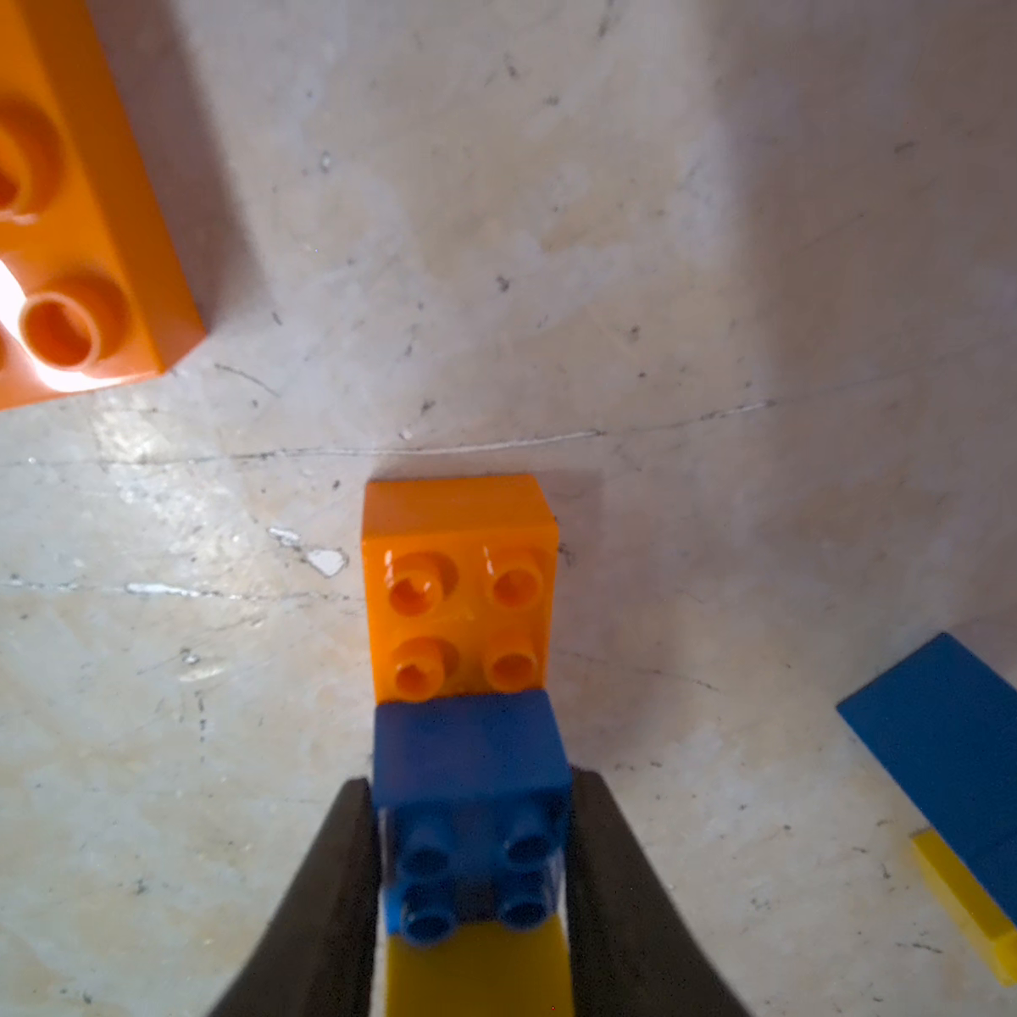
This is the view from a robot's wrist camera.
For the small blue brick at (x=470, y=773), the width is 28 millimetres.
As the crow flies, the orange brick at (x=458, y=608) to the small blue brick at (x=470, y=773) is 23 millimetres.
